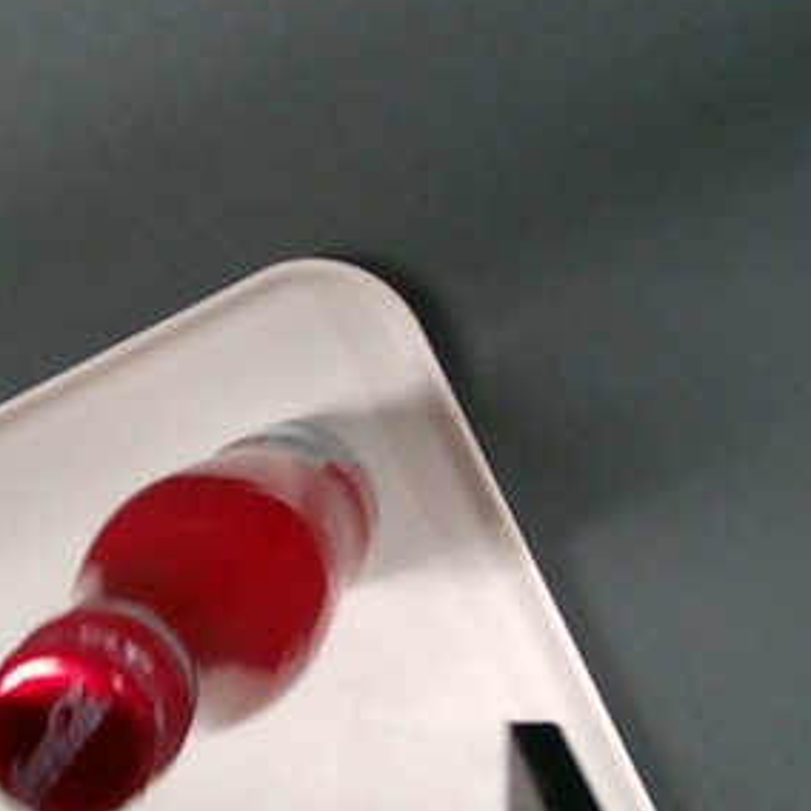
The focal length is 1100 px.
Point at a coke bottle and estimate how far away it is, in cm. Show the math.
Pixel: (215, 575)
Edge pixels: (94, 537), (262, 705)
Apparent span = √((262 - 94)² + (705 - 537)²) = 238 px
Real span ≈ 4.5 cm
Distance from the camera = focal length · real span / apparent span = 1100 · 4.5 / 238 = 20.8 cm
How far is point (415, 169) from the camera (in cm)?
32.6
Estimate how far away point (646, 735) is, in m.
0.322
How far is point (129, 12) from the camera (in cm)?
33.7
